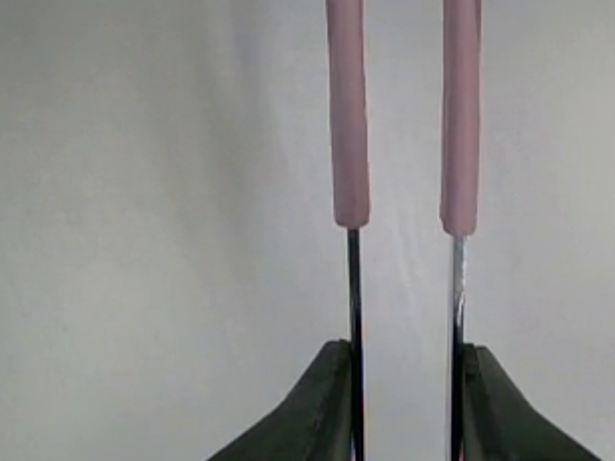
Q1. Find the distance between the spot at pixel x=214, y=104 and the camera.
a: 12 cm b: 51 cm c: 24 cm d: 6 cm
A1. c

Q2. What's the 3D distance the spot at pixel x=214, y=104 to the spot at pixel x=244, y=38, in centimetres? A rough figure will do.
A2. 2 cm

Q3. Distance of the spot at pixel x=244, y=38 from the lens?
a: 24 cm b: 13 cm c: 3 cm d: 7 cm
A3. a

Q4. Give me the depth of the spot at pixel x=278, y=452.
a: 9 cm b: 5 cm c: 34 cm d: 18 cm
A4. a

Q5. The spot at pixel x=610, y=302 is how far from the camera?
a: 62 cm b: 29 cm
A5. b

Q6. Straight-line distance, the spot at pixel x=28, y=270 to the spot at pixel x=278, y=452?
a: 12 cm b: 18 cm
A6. b

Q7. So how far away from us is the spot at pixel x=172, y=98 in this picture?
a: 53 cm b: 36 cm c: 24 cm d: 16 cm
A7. c

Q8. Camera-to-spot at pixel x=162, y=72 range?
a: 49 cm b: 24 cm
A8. b

